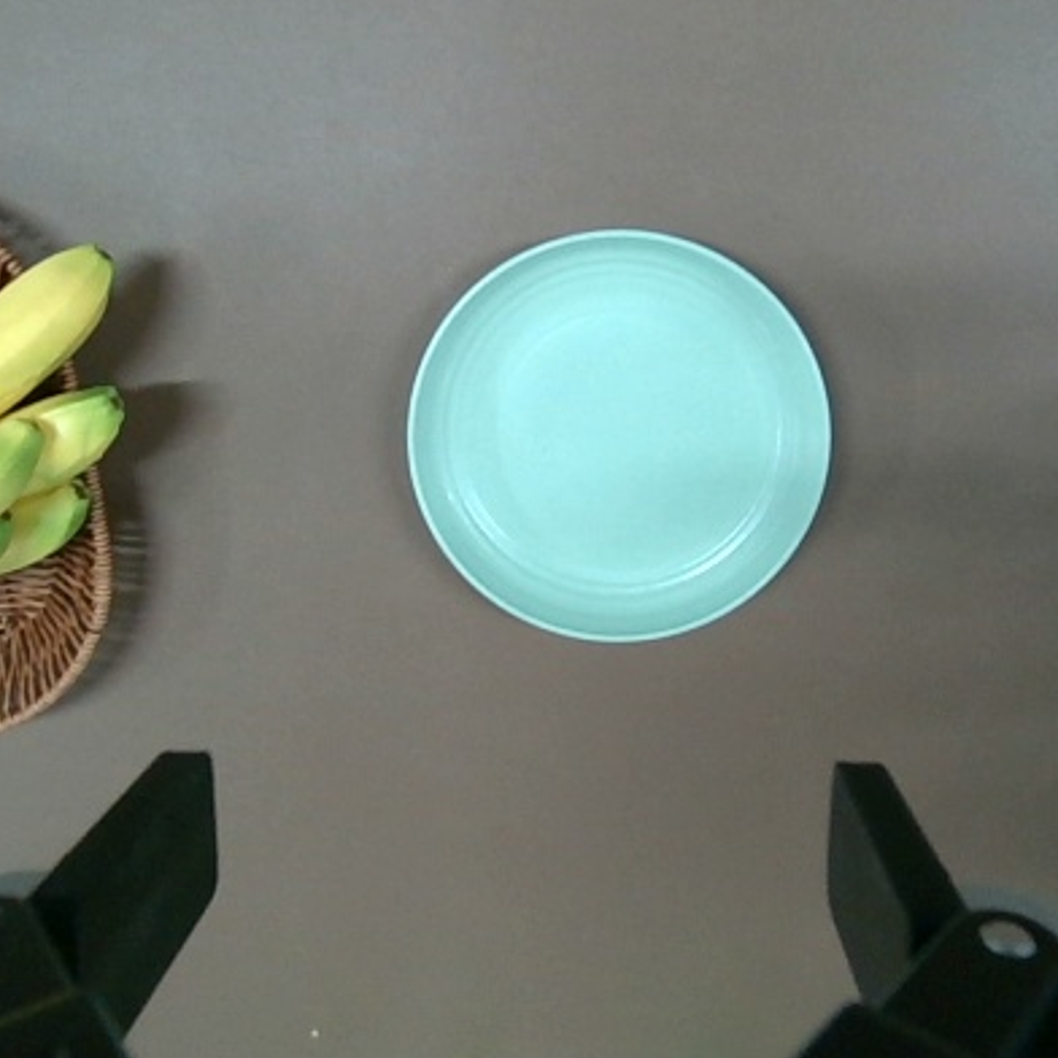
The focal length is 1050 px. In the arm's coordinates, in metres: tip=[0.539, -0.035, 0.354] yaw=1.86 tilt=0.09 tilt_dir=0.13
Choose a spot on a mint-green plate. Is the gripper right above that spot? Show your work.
Mint-green plate: pixel (616, 438)
Where the gripper would land: (580, 425)
Offset right in the picture ≈ 0.017 m
Offset up in the picture ≈ -0.007 m
Picture right, in the arm's axes = (cos(yaw), sin(yaw)) = (cos(1.86), sin(1.86)) = (-0.285, 0.958)
Picture up, in the arm's axes = (-sin(yaw), cos(yaw)) = (-0.958, -0.285)
Move = offset right * picture right + offset up * picture up = 0.017 * (-0.285, 0.958) + (-0.007) * (-0.958, -0.285) = (0.002, 0.018) m
Target = tip + move = (0.539, -0.035) + (0.002, 0.018) = (0.541, -0.017) m
Distance to move = sqrt(0.002^2 + 0.018^2) = 0.018 m
Lined up (within 0.02 m)? 0.018 < 0.02, so yes
